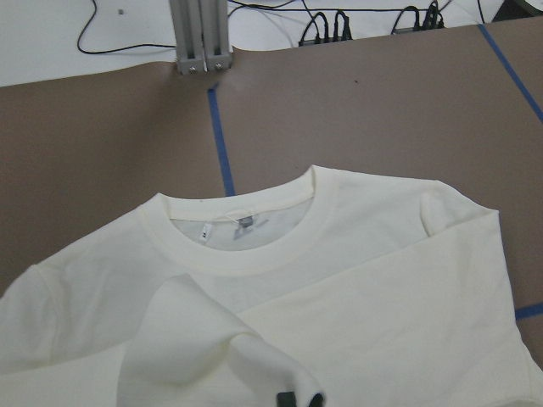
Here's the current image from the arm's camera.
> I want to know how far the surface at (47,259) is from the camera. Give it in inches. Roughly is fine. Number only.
15
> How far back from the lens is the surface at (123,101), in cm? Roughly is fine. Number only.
48
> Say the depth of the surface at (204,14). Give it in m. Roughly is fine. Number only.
0.44
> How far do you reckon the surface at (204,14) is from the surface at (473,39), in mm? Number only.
380
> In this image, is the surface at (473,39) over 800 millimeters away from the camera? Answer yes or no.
no
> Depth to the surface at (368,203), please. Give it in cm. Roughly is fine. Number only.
42
